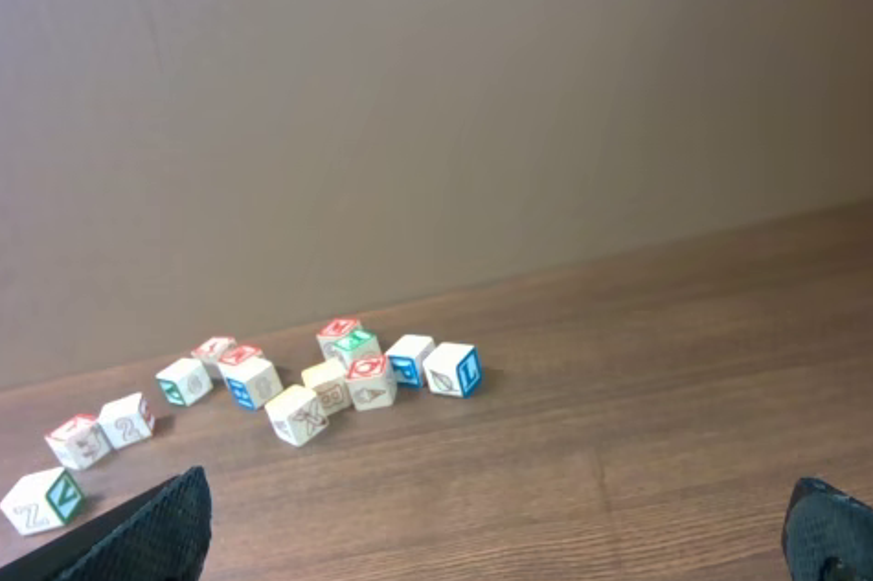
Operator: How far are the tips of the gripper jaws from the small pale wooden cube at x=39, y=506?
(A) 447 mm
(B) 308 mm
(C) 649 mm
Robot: A
